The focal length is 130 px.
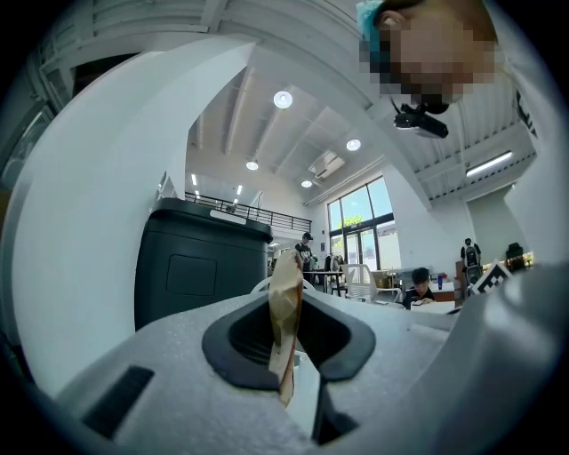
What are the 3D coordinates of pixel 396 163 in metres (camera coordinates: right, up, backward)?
(1.777, 0.975, -1.660)

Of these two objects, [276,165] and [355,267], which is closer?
[355,267]

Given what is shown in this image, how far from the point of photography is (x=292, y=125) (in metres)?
4.291

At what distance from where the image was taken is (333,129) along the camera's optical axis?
13.804ft

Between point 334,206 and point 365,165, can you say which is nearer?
point 365,165

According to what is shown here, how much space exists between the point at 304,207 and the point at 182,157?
6.043 meters

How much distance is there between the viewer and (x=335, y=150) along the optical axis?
503.9 centimetres

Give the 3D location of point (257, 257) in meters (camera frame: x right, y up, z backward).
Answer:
(-0.117, -0.141, -0.560)

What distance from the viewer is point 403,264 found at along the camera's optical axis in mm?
3488

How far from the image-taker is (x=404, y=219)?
365.4 centimetres

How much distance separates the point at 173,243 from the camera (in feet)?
1.168

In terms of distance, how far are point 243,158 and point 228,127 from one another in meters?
1.607

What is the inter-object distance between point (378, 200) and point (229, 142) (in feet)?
21.408

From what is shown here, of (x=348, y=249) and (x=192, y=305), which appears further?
(x=348, y=249)

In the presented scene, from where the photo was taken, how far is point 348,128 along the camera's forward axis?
13.322 ft

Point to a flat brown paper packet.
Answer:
(286, 301)

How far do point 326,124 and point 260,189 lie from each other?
385.6 cm

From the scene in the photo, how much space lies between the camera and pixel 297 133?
4586 millimetres
